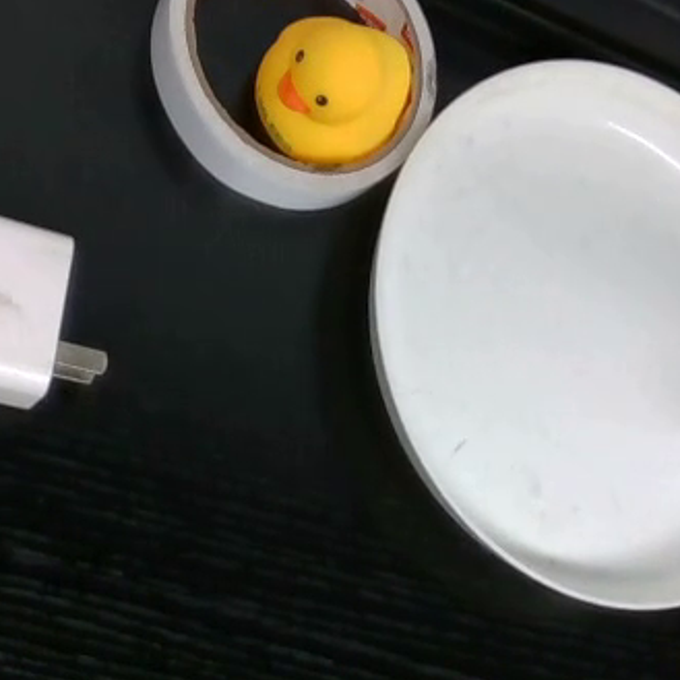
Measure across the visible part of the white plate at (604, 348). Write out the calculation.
Physical size: about 19.6 cm
Edges: (602, 67), (602, 604)
Size in pixels = 604 - 67 = 537 px
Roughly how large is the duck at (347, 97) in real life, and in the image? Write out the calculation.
Physical size: about 4.9 cm
Edges: (260, 71), (402, 114)
Size in pixels = sqrt((402 - 260)^2 + (114 - 71)^2) = 148 px
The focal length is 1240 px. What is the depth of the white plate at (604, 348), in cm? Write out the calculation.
Depth = focal length * physical size / size in pixels = 1240 * 19.6 / 537 = 45.3 cm
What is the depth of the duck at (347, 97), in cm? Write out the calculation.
Depth = focal length * physical size / size in pixels = 1240 * 4.9 / 148 = 41.1 cm
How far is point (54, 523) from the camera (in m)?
0.367
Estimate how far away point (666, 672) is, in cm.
44.4
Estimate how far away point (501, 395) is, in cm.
43.7
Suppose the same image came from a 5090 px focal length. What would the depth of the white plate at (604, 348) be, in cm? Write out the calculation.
Depth = focal length * physical size / size in pixels = 5090 * 19.6 / 537 = 185.8 cm
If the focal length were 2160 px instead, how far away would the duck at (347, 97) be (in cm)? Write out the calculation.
Depth = focal length * physical size / size in pixels = 2160 * 4.9 / 148 = 71.5 cm
